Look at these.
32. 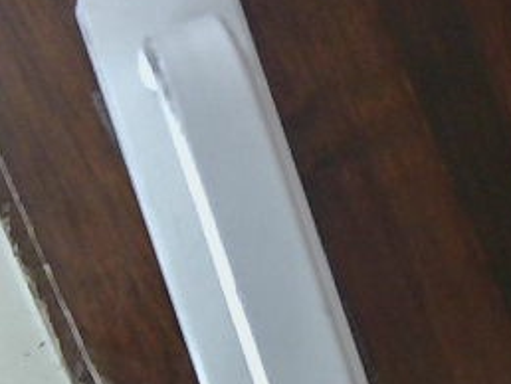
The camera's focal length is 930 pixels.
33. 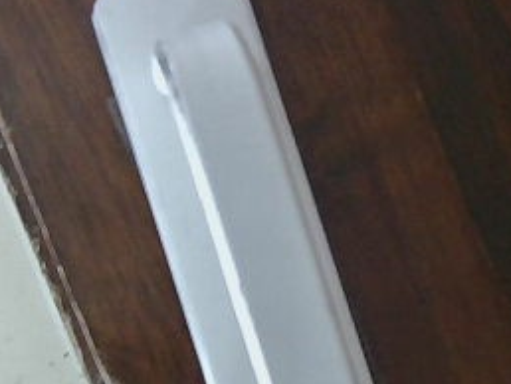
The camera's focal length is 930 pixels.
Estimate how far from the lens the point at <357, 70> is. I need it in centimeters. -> 18.9
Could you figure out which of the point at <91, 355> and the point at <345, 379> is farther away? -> point at <91, 355>
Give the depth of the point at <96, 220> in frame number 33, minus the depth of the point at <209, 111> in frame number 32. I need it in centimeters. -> 3.1
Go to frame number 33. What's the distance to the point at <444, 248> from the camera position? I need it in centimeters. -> 18.6
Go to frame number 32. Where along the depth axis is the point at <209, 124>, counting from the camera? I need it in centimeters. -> 15.2
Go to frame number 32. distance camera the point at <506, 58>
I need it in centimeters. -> 26.0
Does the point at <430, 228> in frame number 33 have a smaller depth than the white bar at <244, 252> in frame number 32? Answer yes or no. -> no
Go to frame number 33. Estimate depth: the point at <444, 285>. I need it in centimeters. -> 18.5
